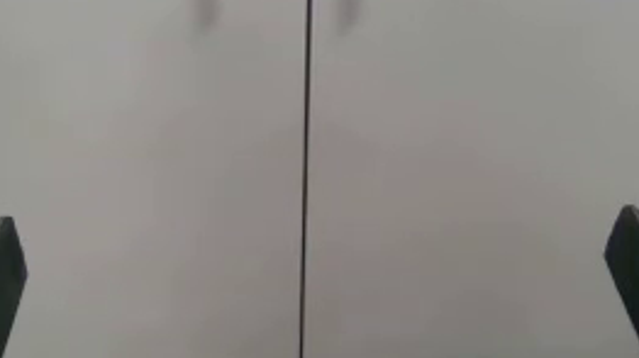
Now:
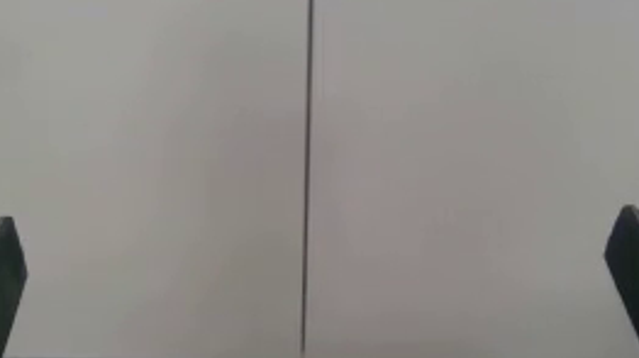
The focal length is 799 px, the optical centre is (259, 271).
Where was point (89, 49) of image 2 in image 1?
[59, 107]
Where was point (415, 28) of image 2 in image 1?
[426, 84]
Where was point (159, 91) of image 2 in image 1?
[139, 151]
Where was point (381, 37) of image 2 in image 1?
[387, 94]
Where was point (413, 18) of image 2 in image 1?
[423, 74]
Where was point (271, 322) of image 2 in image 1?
out of view
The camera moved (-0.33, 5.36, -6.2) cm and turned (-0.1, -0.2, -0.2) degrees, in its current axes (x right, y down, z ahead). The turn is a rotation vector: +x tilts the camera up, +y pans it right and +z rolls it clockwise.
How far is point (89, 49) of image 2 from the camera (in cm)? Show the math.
In image 1: (59, 107)
Lens distortion: small
With the camera's turn undone = (59, 107) rotated by (0.1, 0.2, 0.2) degrees = (62, 105)
Parallax in y = 105 - 49 = 56 px
Pixels from centre = 105 - 271 = -166 px
Depth = (focal length · move down - pixels from centre · move ahead) / parallax = (799 · 5.36 - (-166) · (-6.2)) / 56 = (4282.64 - 1029.2) / 56 = 3253.44 / 56 = 58.1 cm
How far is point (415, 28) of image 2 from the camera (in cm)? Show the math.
In image 1: (426, 84)
Lens distortion: small
With the camera's turn undone = (426, 84) rotated by (0.1, 0.2, 0.2) degrees = (430, 83)
Parallax in y = 83 - 28 = 55 px
Pixels from centre = 83 - 271 = -188 px
Depth = (focal length · move down - pixels from centre · move ahead) / parallax = (799 · 5.36 - (-188) · (-6.2)) / 55 = (4282.64 - 1165.6) / 55 = 3117.04 / 55 = 56.7 cm
